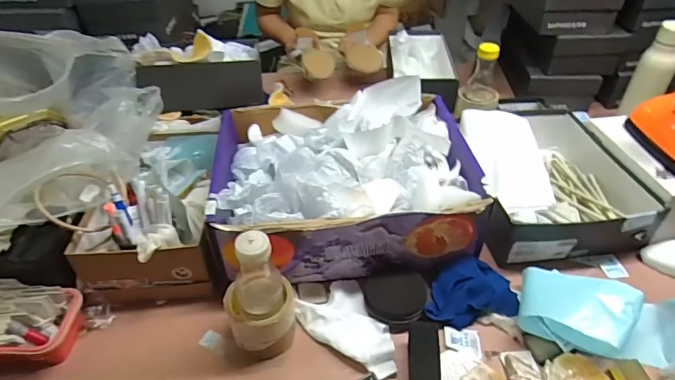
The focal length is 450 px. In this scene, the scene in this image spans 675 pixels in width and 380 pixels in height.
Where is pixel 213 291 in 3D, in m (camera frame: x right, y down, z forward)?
(-0.186, 0.152, 0.682)

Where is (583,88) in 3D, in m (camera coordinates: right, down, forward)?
(0.548, -0.226, 1.011)

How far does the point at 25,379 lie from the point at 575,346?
28.64 inches

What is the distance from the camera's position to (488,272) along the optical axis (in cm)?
67.8

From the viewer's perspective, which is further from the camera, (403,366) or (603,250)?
(603,250)

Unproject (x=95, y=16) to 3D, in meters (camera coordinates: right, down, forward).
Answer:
(-0.503, -0.362, 0.945)

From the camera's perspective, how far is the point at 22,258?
0.605 meters

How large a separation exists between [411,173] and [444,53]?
64.8cm

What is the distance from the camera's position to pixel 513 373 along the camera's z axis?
54.7 cm

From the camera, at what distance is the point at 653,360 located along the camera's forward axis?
60.0cm

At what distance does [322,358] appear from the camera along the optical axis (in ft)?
1.984

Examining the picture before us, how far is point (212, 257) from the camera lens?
0.645m

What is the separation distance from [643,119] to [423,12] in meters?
2.200

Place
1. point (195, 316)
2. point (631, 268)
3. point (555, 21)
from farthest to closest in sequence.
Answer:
point (555, 21)
point (631, 268)
point (195, 316)

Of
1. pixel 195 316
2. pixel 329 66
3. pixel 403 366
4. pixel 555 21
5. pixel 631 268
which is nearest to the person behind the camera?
pixel 403 366

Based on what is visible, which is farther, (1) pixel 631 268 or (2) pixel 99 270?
(1) pixel 631 268

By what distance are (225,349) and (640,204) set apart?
2.296 feet

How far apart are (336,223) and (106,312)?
0.368 meters

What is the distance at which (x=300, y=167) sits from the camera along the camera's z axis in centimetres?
64.3

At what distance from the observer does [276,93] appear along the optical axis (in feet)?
3.588

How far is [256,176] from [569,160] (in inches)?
24.99

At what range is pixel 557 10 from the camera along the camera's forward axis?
922mm
